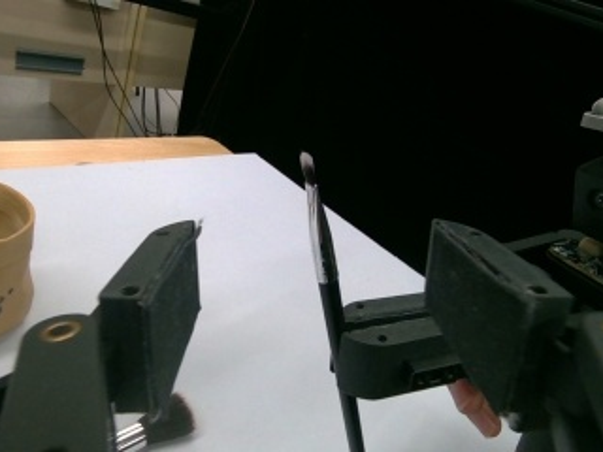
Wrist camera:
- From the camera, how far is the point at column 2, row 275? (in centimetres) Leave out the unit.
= 21
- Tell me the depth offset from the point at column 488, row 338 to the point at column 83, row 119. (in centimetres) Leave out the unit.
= 164
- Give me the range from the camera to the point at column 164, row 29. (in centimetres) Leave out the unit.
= 152
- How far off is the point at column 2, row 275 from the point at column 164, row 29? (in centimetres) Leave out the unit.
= 157
